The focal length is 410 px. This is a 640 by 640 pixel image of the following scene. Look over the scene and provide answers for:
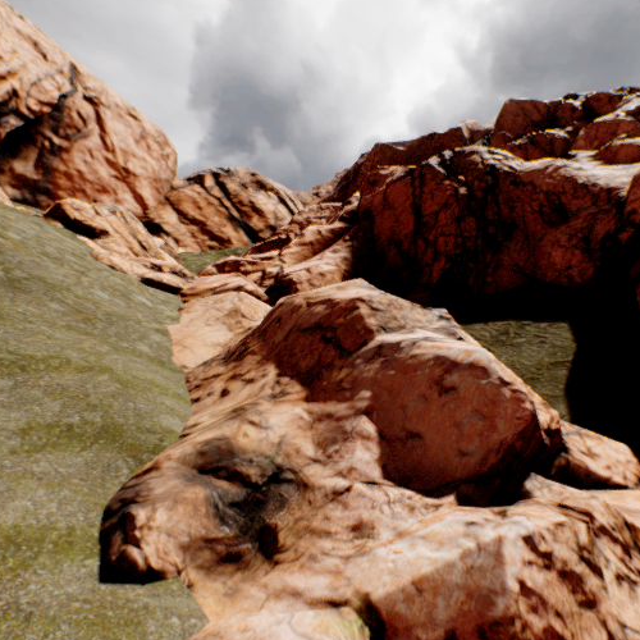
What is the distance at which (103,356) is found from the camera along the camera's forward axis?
13.7 metres

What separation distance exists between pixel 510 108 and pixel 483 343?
53.2 meters

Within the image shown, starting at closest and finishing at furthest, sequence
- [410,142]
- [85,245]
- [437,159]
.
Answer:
[85,245], [437,159], [410,142]

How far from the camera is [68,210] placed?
102 feet

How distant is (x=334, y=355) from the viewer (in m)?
12.4

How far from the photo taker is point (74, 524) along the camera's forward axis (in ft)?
25.3

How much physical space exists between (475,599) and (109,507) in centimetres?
711

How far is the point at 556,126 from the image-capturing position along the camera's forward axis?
2241 inches

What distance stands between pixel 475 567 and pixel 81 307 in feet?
52.6

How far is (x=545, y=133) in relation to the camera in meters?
52.2

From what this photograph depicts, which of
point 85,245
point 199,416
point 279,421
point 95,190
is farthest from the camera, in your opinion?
point 95,190

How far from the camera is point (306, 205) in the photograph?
67.4 m

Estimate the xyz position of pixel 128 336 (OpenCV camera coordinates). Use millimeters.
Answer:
(-7553, 678, 16714)

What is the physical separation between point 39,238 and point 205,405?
1394cm

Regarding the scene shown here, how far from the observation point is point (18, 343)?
1219 centimetres

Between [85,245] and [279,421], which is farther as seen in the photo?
[85,245]

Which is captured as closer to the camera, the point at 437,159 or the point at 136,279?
the point at 136,279

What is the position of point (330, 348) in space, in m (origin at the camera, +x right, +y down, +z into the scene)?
(0.37, 0.91, 12.63)

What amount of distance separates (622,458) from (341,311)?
1049cm

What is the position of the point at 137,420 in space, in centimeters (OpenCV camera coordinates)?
(-479, 268, 1100)

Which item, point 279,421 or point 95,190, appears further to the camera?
point 95,190

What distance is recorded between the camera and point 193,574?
770 cm

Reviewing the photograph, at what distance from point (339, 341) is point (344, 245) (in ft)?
68.5
